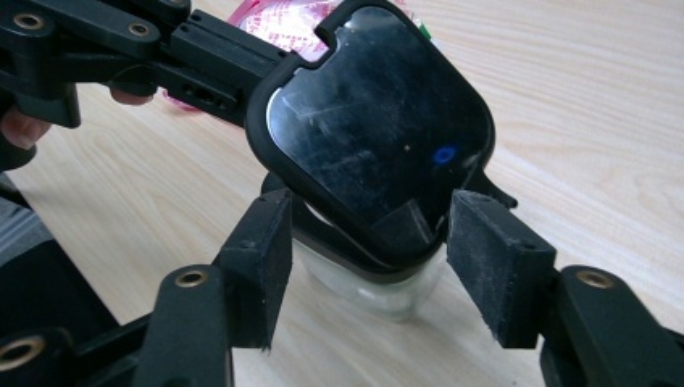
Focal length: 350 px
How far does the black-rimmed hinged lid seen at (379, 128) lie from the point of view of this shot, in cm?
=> 12.2 cm.
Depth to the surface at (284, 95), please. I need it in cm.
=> 11.1 cm.
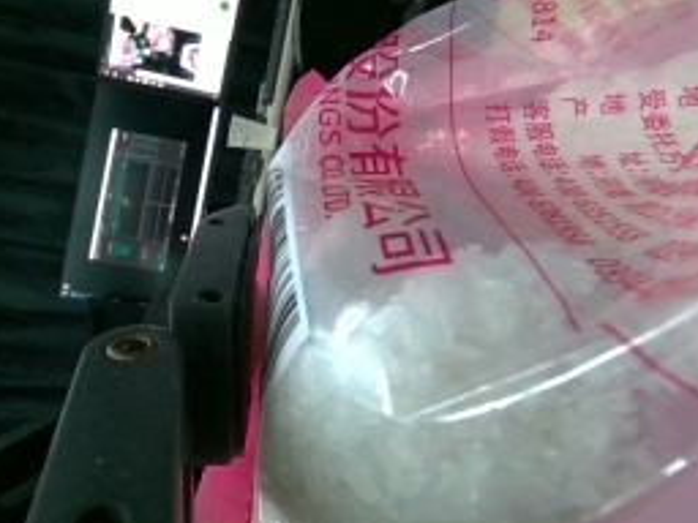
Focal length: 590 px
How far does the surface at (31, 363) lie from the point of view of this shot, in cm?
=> 195.7 cm.
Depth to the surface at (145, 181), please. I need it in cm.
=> 163.3 cm.
